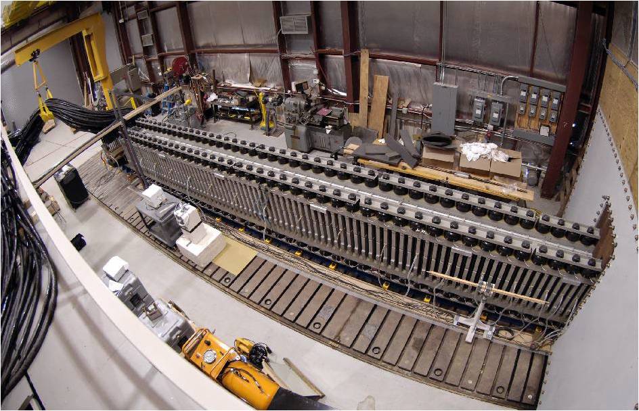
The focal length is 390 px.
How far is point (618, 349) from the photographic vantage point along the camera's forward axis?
267cm

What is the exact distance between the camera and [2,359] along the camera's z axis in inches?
95.7

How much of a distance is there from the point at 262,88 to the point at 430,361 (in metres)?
8.89

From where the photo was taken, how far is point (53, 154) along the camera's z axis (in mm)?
10609

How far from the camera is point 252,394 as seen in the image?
354cm

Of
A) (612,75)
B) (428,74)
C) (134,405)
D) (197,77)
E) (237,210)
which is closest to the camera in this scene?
(134,405)

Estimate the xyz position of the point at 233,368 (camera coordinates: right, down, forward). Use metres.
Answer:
(-0.83, 1.58, 3.76)

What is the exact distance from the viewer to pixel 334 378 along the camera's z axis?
14.7ft

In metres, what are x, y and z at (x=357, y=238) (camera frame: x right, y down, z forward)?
(0.54, 0.46, 5.45)

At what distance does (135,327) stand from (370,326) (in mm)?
3374

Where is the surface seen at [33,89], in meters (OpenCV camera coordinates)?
(-9.84, -4.00, 13.38)

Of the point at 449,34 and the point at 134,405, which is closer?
the point at 134,405

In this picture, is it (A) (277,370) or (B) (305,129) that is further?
(B) (305,129)

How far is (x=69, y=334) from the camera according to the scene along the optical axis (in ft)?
8.55

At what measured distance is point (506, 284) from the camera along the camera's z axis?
454cm

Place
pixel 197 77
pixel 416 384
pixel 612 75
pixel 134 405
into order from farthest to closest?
pixel 197 77
pixel 612 75
pixel 416 384
pixel 134 405

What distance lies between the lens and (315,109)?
31.2ft

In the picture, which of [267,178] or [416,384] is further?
[267,178]

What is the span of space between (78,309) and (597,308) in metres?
4.16

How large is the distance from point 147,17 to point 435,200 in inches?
460

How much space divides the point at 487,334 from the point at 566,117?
4.33 metres

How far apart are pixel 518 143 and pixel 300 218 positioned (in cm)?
494

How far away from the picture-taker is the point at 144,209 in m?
6.12
